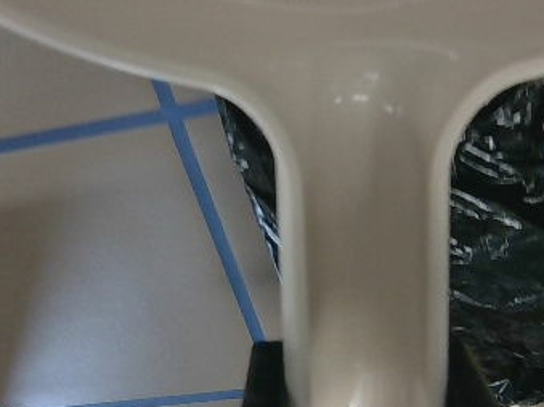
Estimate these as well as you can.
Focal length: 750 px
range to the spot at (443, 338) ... 14 centimeters
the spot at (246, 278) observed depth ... 51 centimeters
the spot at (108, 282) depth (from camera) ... 53 centimeters
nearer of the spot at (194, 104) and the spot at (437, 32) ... the spot at (437, 32)
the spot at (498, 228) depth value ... 41 centimeters
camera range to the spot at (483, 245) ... 41 centimeters
